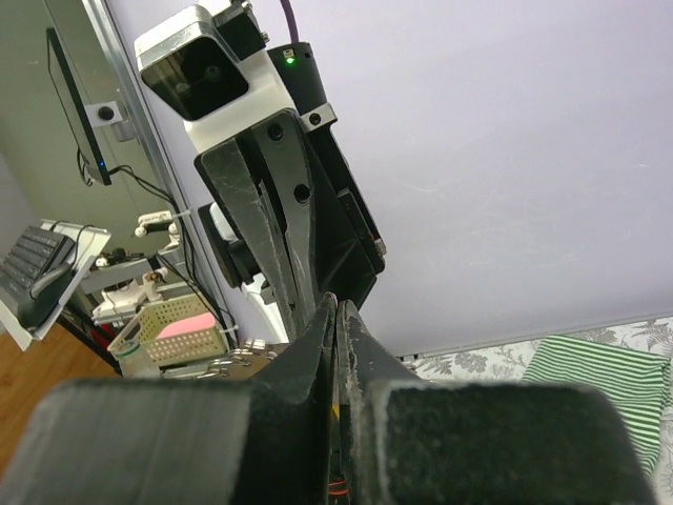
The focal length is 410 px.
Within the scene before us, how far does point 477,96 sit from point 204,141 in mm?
596

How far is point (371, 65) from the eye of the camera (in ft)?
2.216

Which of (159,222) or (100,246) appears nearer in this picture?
(100,246)

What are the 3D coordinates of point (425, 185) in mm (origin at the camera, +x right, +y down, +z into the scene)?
(155, -130, 748)

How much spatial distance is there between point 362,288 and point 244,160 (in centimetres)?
8.9

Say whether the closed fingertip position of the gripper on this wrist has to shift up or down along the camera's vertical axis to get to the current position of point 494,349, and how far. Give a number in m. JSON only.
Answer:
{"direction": "down", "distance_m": 0.158}

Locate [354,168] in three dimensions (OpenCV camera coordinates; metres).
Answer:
(0.027, -0.160, 0.745)

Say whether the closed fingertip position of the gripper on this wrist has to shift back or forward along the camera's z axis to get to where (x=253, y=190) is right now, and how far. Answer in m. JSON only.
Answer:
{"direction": "forward", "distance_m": 0.052}

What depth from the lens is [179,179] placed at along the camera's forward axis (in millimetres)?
757

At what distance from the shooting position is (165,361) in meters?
1.008

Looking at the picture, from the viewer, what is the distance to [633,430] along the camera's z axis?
54.4cm

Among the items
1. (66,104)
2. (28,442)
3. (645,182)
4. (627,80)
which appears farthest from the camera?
(645,182)

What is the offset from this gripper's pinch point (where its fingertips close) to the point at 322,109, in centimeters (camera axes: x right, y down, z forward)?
(-0.9, -9.5, 6.4)

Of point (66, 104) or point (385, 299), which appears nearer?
point (66, 104)

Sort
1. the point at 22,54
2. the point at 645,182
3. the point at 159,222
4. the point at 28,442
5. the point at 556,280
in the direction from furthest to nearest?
the point at 22,54, the point at 159,222, the point at 556,280, the point at 645,182, the point at 28,442

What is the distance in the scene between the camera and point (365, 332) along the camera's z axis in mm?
110

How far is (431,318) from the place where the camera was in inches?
33.73

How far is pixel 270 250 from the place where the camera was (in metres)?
0.192

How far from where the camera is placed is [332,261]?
215 mm

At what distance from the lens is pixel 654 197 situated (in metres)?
0.731

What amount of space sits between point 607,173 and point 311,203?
727 millimetres

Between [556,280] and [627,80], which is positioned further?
[556,280]

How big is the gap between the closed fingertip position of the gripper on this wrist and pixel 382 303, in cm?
71.1

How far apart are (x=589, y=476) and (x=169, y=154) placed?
0.807 meters

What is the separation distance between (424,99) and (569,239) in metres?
0.381

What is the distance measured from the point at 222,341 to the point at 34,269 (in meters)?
0.412

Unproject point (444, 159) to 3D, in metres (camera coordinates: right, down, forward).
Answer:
(0.184, -0.173, 0.728)
